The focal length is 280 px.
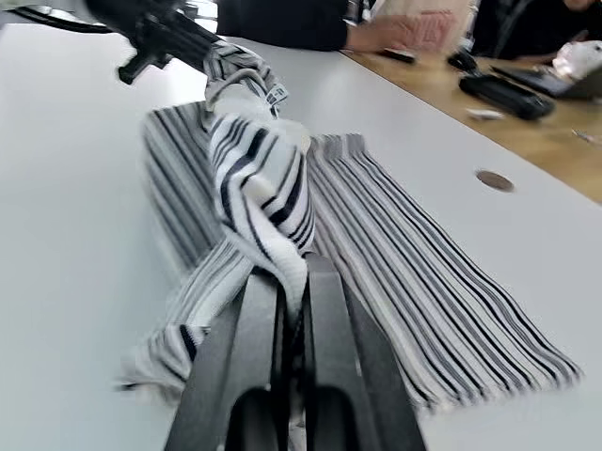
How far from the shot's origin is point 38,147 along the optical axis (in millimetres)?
293

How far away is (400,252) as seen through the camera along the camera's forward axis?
0.830 feet

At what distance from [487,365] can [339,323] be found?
0.184 m

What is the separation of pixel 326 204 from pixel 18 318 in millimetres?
244

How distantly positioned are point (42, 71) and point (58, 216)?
0.369 meters

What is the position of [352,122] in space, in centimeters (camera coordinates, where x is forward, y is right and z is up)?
(45.4, 8.4, 19.1)

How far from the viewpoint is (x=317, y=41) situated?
28.63 inches

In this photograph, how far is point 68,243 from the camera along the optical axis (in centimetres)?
21.4

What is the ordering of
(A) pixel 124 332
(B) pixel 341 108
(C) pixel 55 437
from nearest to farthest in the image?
(C) pixel 55 437, (A) pixel 124 332, (B) pixel 341 108

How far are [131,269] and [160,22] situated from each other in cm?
20.8

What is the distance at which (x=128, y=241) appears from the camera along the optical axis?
22.3 centimetres

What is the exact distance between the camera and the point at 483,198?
34.8cm

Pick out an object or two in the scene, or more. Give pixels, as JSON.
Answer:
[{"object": "wooden desk", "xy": [527, 123]}, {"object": "cloth", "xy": [264, 188]}]

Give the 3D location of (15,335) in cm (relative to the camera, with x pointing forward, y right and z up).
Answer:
(16.3, -16.5, -5.4)

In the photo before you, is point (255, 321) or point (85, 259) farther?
point (85, 259)

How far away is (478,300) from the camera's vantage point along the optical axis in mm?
227

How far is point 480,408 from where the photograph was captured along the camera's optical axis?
0.568 feet

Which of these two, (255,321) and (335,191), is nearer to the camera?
(255,321)
